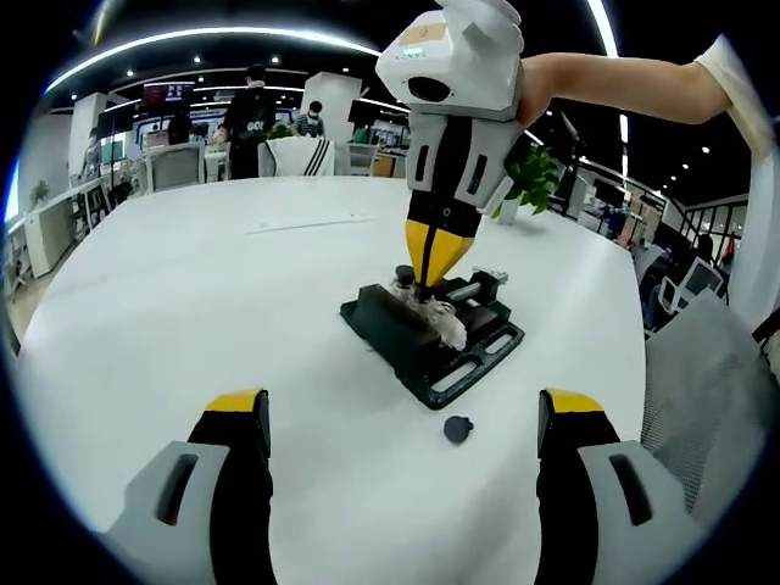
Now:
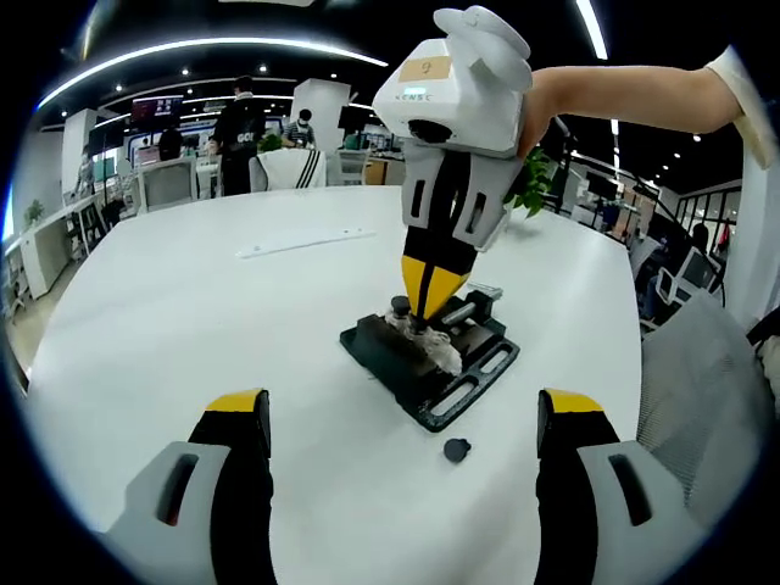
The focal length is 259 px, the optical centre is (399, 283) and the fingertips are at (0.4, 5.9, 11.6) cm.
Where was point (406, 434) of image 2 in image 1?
[406, 410]
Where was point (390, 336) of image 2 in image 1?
[393, 305]
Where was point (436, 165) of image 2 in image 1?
[440, 131]
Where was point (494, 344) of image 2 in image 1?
[498, 326]
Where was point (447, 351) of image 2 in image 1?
[452, 323]
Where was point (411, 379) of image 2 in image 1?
[412, 350]
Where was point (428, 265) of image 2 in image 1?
[431, 227]
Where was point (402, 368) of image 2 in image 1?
[403, 338]
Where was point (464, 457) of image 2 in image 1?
[466, 438]
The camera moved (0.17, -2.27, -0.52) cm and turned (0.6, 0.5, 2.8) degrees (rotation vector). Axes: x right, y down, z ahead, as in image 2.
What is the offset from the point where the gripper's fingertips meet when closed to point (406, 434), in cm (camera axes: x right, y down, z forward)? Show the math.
Same point in image 1: (406, 410)
Lens distortion: too large to triangulate
Estimated depth ≈ 17.0 cm
Right of the camera ≈ 0.5 cm
Down from the camera ≈ 11.3 cm
From the fingertips = (right, down, depth) - fingertips = (0.5, 11.3, 17.0) - (0.4, 5.9, 11.6) = (0.1, 5.4, 5.4) cm
Is that point where the fingertips would close? no
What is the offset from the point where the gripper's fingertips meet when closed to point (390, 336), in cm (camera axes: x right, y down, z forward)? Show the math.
Same point in image 1: (393, 305)
Lens distortion: small
Corrected for the turn = (393, 305) rotated by (-0.6, -0.5, -2.8) degrees = (392, 308)
Disparity in y = 308 - 336 = -28 px
Pixels from centre = 308 - 283 = 25 px
Depth = (focal length × move down - pixels from centre × move ahead) / disparity = (259 × (-2.27) - 25 × (-0.52)) / (-28) = (-587.93 - (-13)) / (-28) = -574.93 / (-28) = 20.5 cm
Right of the camera = (x - centre x) × depth / focal length = (390 - 399) × 20.5 / 259 = -0.7 cm
Down from the camera = (y - centre y) × depth / focal length = (336 - 283) × 20.5 / 259 = 4.2 cm
From the fingertips = (right, down, depth) - fingertips = (-0.7, 4.2, 20.5) - (0.4, 5.9, 11.6) = (-1.1, -1.7, 8.9) cm
Is that point where the fingertips would close? no
